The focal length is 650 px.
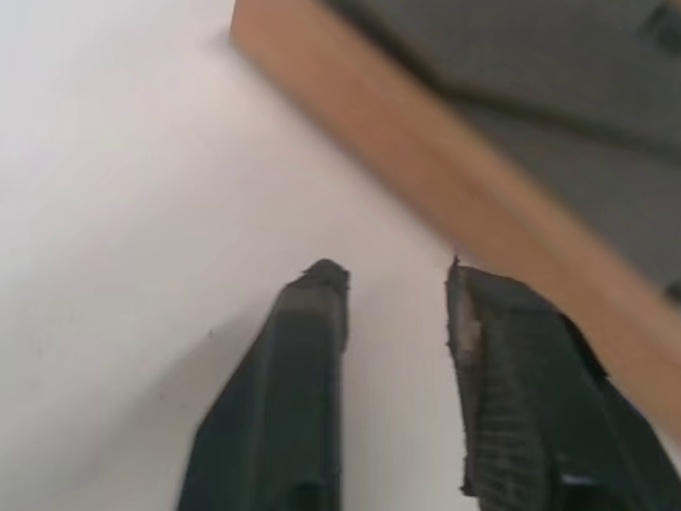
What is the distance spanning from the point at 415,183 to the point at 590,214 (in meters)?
0.036

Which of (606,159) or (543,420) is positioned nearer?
(543,420)

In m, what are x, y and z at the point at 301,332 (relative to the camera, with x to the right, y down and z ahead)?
(-0.005, 0.009, 0.075)

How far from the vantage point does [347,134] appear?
0.138 meters

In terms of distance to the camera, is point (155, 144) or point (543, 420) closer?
point (543, 420)

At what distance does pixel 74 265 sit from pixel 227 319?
29 millimetres

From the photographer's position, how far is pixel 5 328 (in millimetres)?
107

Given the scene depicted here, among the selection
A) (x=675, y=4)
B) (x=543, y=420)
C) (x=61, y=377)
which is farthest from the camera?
(x=675, y=4)

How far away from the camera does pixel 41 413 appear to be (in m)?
0.103

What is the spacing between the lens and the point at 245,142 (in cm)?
13.6

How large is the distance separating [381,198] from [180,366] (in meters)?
0.055

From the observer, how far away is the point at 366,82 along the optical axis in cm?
12.8

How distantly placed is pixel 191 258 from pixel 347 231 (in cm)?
3.2

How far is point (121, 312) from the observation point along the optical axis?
113 mm

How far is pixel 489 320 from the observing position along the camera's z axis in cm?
7.8

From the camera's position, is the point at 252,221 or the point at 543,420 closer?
the point at 543,420

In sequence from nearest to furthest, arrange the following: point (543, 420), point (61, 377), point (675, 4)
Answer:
point (543, 420) < point (61, 377) < point (675, 4)

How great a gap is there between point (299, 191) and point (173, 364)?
4.4 centimetres

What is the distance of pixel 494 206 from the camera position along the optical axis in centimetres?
12.6

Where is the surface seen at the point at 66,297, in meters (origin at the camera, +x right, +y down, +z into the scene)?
(-0.048, 0.007, 0.112)

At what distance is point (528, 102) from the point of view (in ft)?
0.442

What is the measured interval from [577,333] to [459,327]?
1.6 centimetres

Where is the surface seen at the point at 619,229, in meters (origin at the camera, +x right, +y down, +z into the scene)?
(0.057, -0.005, 0.130)
